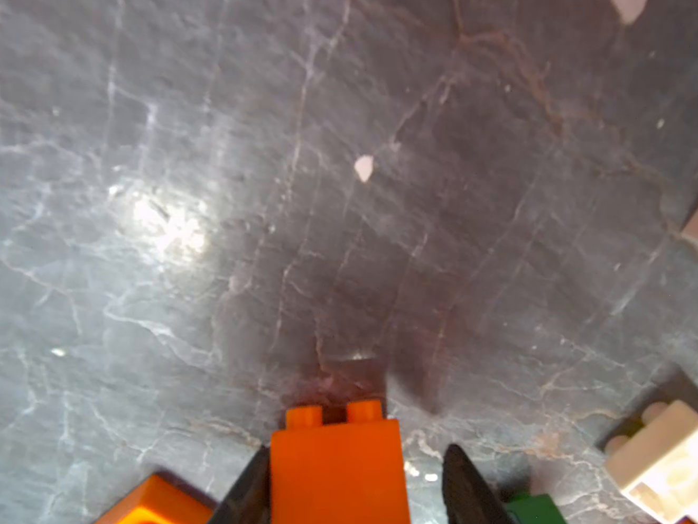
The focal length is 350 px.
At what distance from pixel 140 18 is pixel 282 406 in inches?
3.44

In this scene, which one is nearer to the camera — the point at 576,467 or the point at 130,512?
the point at 130,512

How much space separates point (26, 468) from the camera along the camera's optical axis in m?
0.097

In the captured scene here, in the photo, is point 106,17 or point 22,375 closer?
point 106,17

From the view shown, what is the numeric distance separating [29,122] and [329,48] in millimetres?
58

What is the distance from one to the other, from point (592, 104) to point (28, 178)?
0.119 m

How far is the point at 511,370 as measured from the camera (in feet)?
0.337

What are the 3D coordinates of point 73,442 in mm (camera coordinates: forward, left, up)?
(96, 72, -45)

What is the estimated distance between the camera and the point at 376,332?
0.093 metres

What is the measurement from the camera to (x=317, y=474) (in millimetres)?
86

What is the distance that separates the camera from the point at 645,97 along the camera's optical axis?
0.078 metres

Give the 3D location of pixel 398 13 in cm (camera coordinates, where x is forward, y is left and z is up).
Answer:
(6.8, -1.0, 4.5)

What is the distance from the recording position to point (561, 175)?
0.083 meters

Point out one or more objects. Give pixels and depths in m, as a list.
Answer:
- small orange plastic studded brick (337, 496): 0.084 m

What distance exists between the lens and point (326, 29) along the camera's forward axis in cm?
6.8

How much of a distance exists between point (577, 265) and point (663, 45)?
4.9 cm

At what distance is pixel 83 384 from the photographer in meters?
0.090
